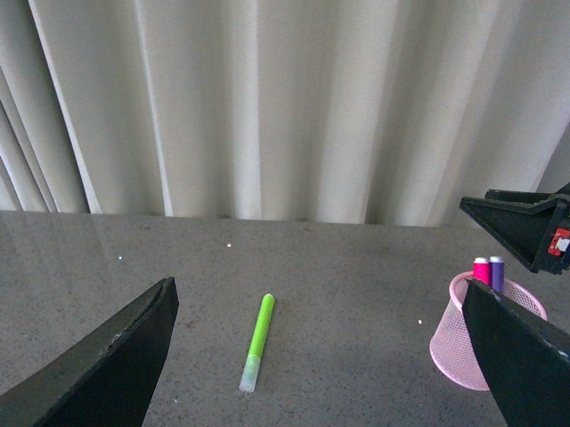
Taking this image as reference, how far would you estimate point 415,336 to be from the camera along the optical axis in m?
0.438

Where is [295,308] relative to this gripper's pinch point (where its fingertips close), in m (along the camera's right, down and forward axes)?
(0.004, 0.097, 0.371)

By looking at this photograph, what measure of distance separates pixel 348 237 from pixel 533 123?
1.129 ft

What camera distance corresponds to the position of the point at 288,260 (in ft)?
1.833

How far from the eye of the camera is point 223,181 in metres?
0.652

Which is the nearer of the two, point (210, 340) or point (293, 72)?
point (210, 340)

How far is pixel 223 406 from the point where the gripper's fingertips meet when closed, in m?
0.308

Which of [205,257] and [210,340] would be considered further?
[205,257]

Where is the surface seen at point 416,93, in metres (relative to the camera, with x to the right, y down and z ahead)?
(0.209, -0.200, 0.565)

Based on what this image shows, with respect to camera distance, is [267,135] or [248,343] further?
[267,135]

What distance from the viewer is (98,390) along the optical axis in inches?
2.59

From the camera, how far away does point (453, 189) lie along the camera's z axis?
2.132ft

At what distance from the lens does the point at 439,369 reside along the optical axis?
0.398 metres

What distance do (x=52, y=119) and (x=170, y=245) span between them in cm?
26.9

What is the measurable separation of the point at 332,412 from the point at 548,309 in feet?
1.165

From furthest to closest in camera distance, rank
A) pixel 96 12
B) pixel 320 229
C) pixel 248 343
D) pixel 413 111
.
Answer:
pixel 320 229, pixel 413 111, pixel 96 12, pixel 248 343

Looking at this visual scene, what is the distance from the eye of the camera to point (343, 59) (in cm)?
51.1

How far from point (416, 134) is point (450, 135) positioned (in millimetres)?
54

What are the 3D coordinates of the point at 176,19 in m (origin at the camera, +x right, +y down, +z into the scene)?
(-0.147, -0.271, 0.477)

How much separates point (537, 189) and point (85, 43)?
0.771 m

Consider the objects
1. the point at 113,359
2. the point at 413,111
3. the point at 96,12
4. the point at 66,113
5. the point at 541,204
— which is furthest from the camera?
the point at 413,111

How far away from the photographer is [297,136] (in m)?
0.584

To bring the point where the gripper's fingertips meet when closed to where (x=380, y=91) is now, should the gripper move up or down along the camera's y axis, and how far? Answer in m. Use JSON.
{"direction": "up", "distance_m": 0.207}

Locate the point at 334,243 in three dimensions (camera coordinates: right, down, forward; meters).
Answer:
(0.083, 0.041, 0.605)

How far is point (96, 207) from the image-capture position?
641 mm

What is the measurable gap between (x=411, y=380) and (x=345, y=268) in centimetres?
19.7

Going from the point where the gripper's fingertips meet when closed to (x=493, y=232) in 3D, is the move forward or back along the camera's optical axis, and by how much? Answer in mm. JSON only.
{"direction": "forward", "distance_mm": 170}
